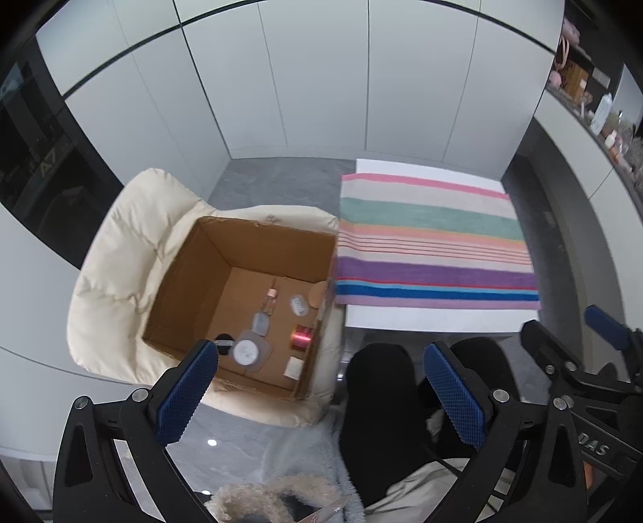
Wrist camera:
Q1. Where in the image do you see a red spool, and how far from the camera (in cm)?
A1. [302, 336], 50.4 cm

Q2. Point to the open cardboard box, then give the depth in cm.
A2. [200, 257], 50.1 cm

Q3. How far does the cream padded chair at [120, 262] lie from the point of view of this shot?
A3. ~42.1 cm

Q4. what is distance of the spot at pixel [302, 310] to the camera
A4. ~57.2 cm

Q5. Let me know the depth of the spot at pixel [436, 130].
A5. ~106.3 cm

